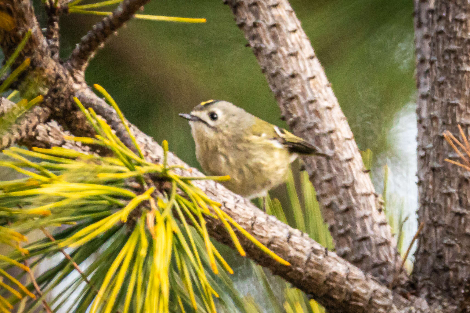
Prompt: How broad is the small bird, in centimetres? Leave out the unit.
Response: 4.8

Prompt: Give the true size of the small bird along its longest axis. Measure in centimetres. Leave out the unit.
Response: 9.7

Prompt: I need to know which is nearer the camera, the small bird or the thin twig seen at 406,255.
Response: thin twig

